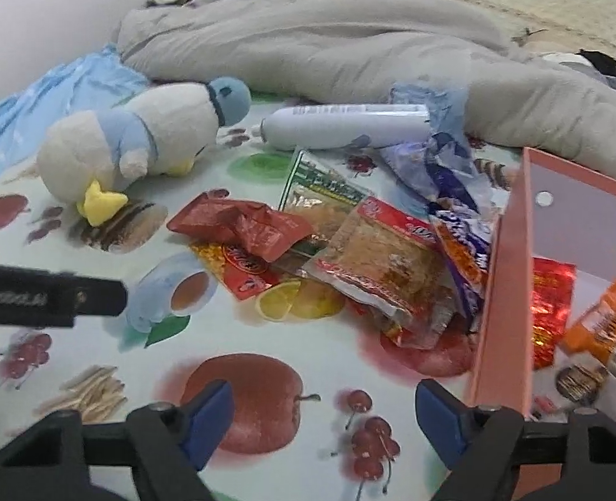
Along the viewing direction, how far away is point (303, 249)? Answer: About 39.2 cm.
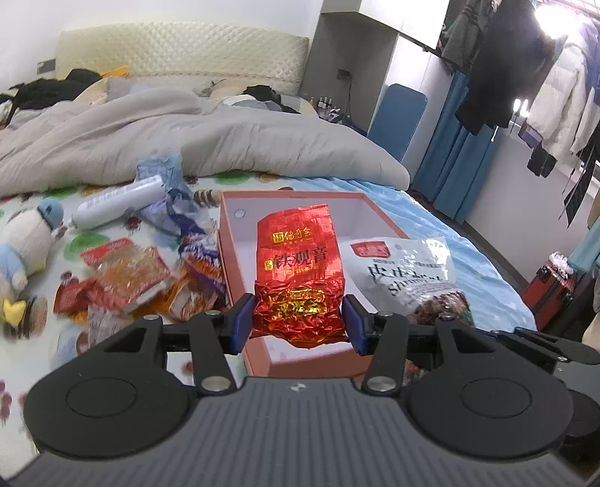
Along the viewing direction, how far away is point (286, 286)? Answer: About 15.7 cm.
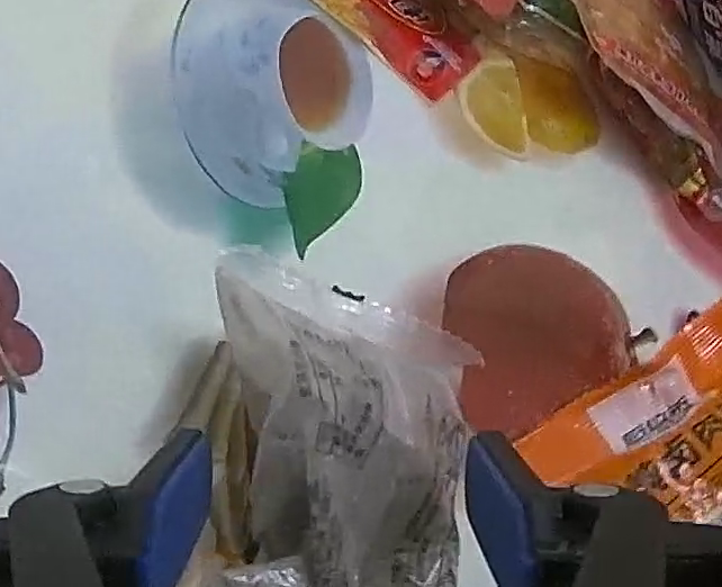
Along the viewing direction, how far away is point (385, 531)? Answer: About 14.2 cm.
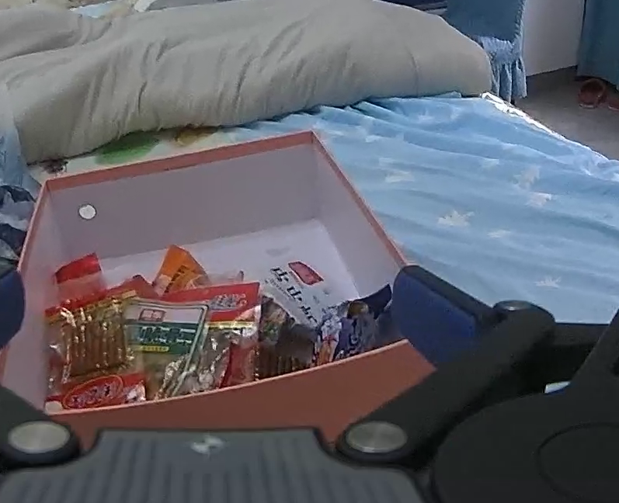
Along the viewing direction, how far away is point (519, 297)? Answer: About 55.5 cm.
